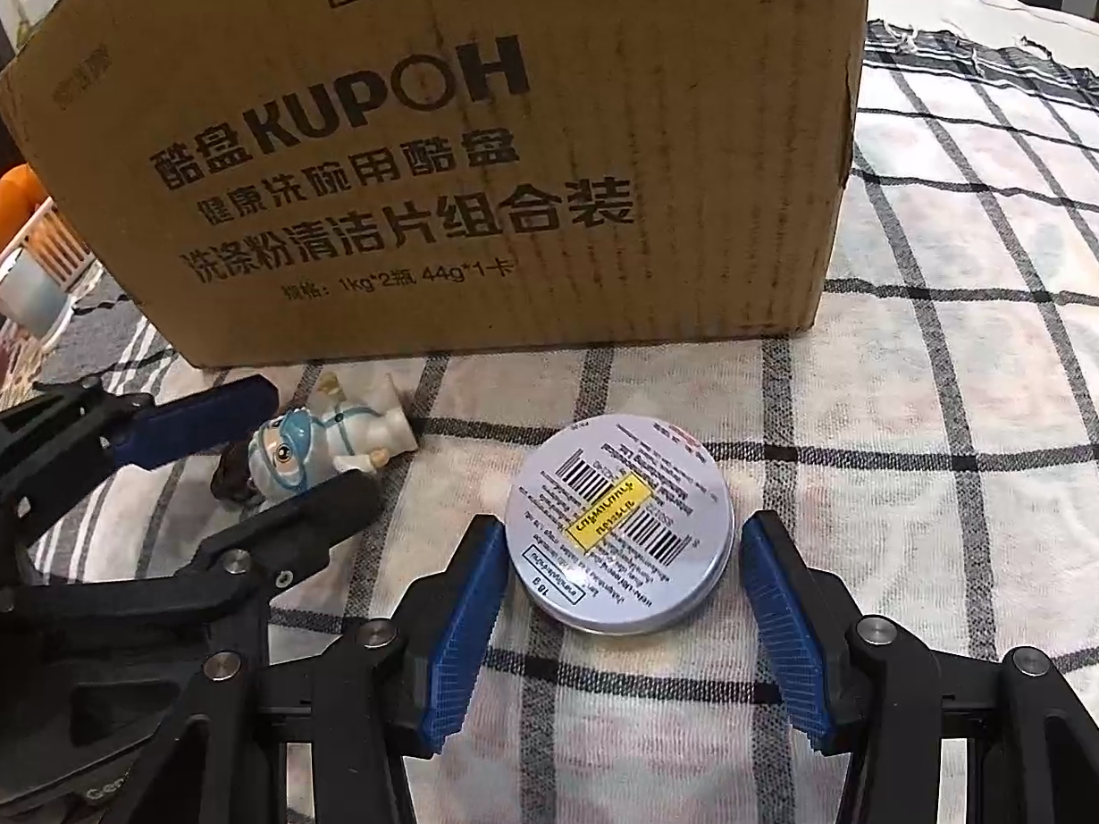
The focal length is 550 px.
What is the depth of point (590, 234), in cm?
12.1
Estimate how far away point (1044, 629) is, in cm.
9.8
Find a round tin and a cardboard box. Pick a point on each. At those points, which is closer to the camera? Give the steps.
Round tin: at (622, 509), depth ≈ 11.4 cm
Cardboard box: at (463, 62), depth ≈ 8.4 cm
Depths: 8.4 < 11.4
Answer: cardboard box
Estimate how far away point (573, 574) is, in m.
0.108
